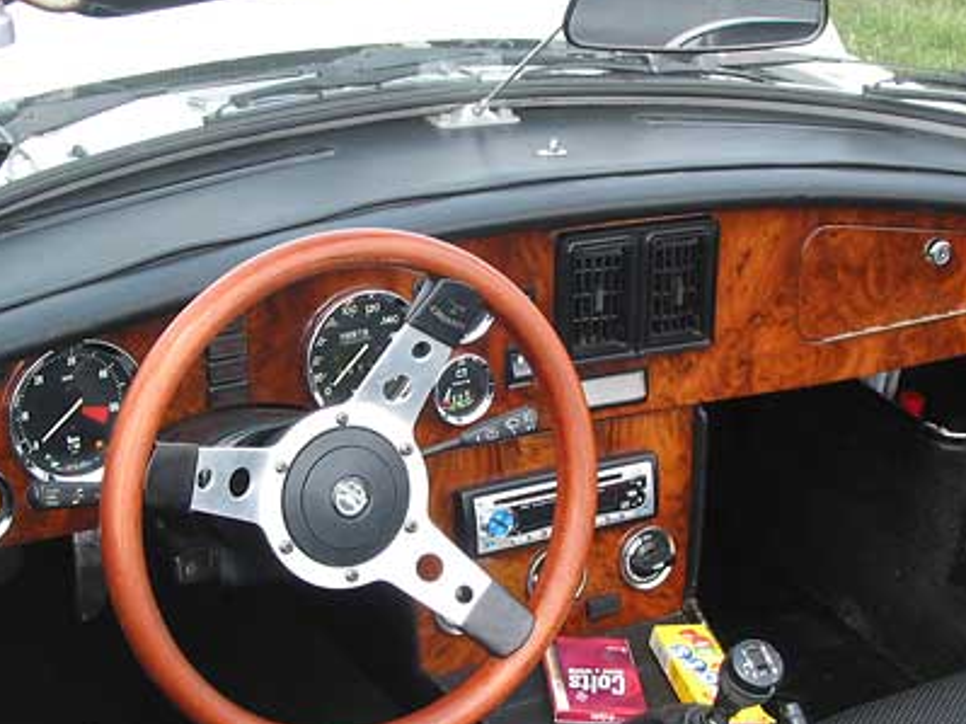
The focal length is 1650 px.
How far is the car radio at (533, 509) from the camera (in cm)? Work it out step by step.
Edge pixels: (457, 527), (658, 481)
True size ≈ 36.1 cm
Apparent size = √((658 - 457)² + (527 - 481)²) = 206 px
Depth = focal length × true size / apparent size = 1650 × 36.1 / 206 = 289.2 cm
